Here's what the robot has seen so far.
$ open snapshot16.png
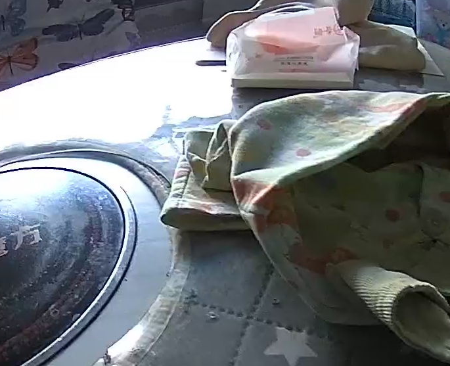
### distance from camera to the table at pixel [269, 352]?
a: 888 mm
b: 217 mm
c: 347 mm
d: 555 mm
b

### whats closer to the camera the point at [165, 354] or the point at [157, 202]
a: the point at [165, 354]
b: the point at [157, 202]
a

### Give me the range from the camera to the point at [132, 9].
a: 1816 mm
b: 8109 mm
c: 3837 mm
a

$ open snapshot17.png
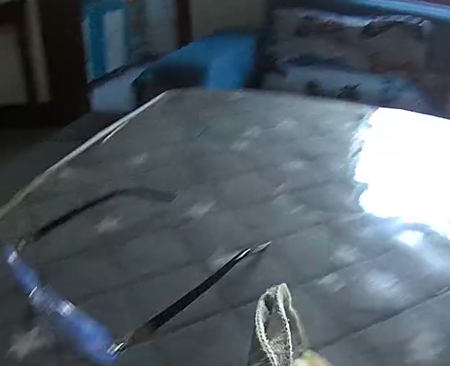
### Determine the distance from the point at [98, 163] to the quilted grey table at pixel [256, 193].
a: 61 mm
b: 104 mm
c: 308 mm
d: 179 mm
d

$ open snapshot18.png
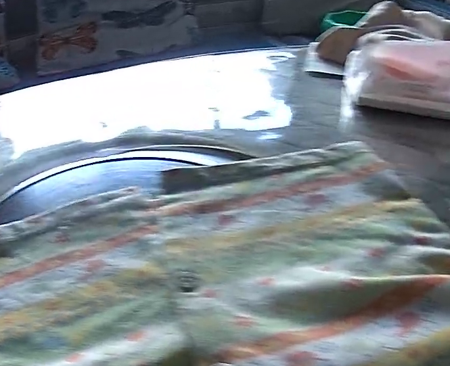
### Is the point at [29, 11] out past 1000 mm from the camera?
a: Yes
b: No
a

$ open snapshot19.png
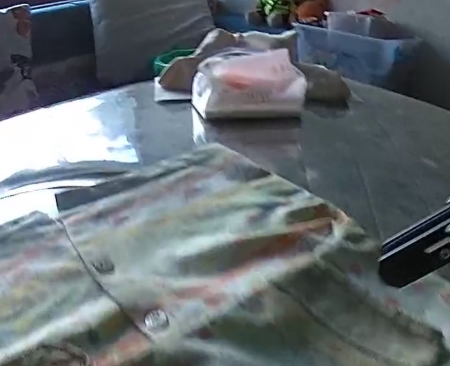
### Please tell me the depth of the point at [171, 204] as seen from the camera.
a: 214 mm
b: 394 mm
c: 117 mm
b

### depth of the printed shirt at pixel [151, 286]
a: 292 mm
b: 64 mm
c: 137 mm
a

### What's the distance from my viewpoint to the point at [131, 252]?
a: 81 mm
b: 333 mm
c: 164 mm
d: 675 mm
b

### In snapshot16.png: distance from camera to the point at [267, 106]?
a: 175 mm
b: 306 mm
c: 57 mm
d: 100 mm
b

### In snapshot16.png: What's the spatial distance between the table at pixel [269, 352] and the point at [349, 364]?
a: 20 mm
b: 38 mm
b

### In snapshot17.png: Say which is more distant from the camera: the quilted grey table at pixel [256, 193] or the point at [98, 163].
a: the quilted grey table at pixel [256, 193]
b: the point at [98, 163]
b

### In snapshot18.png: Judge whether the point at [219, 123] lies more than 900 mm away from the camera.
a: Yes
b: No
b

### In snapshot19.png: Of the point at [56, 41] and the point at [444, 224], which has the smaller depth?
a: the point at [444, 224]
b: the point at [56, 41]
a

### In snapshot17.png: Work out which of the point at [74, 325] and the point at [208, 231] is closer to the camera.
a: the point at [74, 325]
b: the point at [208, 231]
a

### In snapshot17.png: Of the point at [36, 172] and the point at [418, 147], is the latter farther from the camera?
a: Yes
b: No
b

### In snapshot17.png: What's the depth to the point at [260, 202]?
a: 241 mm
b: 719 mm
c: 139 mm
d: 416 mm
d

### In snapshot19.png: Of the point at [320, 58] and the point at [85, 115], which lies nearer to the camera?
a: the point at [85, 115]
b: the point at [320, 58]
a

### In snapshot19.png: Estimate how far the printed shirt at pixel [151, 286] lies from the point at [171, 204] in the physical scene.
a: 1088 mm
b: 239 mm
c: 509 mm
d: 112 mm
d

